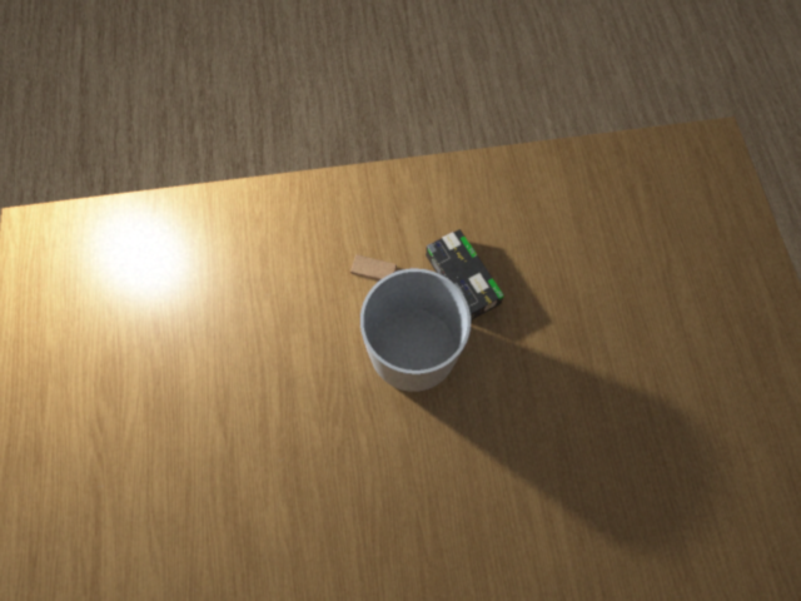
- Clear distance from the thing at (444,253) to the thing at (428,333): 1.9 centimetres
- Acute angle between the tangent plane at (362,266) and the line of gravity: 89°
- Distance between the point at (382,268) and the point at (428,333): 9.6 centimetres
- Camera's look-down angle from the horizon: 70°
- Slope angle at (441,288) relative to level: 88°
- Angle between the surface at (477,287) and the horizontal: 0°
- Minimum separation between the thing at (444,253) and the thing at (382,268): 3.7 centimetres
